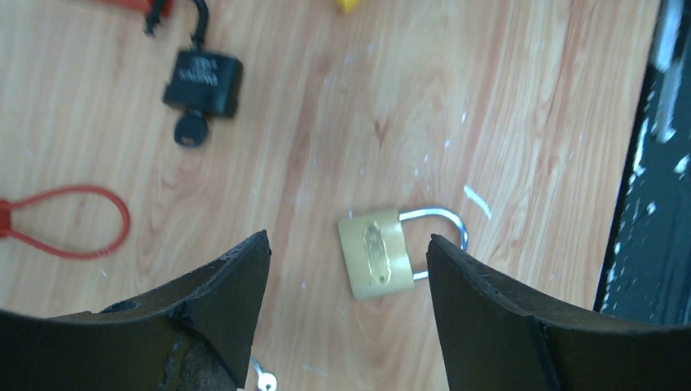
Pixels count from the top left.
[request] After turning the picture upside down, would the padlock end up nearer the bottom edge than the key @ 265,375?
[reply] yes
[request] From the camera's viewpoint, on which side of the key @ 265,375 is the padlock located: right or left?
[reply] right
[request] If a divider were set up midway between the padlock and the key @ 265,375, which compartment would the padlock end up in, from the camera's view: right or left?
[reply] right
